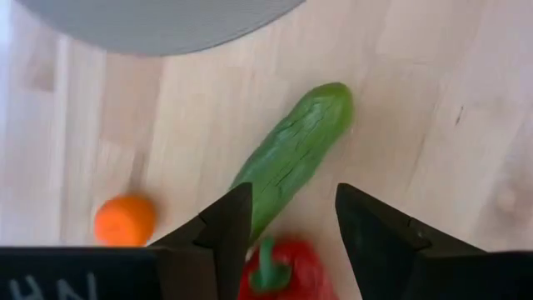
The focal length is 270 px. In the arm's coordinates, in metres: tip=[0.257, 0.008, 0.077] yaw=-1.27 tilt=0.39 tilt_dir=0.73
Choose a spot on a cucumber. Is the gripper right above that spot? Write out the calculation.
Cucumber: at (296, 154)
Where the gripper would land: (300, 185)
Gap right in the image: about -0.002 m
Gap up in the image: about 0.018 m
Image right, in the arm's axes = (cos(yaw), sin(yaw)) = (cos(-1.27), sin(-1.27)) = (0.296, -0.955)
Image up, in the arm's axes = (-sin(yaw), cos(yaw)) = (0.955, 0.296)
Move = gap right * image right + gap up * image up = -0.002 * (0.296, -0.955) + 0.018 * (0.955, 0.296) = (0.017, 0.007) m
New position = tip + move = (0.257, 0.008) + (0.017, 0.007) = (0.274, 0.015) m
Length of the move = sqrt(0.017^2 + 0.007^2) = 0.018 m
Lined up (within 0.02 m)? 0.018 < 0.02, so yes
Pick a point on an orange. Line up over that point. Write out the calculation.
Orange: at (125, 218)
Where the gripper would land: (300, 185)
Gap right in the image: about -0.122 m
Gap up in the image: about -0.027 m
Image right, in the arm's axes = (cos(yaw), sin(yaw)) = (cos(-1.27), sin(-1.27)) = (0.296, -0.955)
Image up, in the arm's axes = (-sin(yaw), cos(yaw)) = (0.955, 0.296)
Move = gap right * image right + gap up * image up = -0.122 * (0.296, -0.955) + (-0.027) * (0.955, 0.296) = (-0.062, 0.109) m
New position = tip + move = (0.257, 0.008) + (-0.062, 0.109) = (0.195, 0.117) m
Length of the move = sqrt((-0.062)^2 + 0.109^2) = 0.125 m
Lined up to begin with (within 0.02 m)? 0.125 >= 0.02, so no
